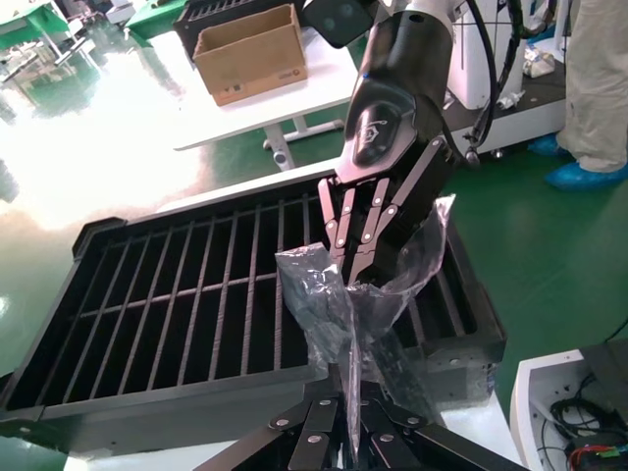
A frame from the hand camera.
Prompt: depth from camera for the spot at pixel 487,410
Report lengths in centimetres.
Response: 45.0 centimetres.

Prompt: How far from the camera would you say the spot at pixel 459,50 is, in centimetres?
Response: 154.8 centimetres.

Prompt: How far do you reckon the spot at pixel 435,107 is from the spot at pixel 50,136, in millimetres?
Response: 4347 millimetres.

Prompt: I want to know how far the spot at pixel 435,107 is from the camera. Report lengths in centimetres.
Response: 27.4 centimetres.

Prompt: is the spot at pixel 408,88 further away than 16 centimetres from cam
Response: Yep.

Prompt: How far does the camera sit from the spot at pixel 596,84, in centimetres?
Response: 135.7 centimetres.

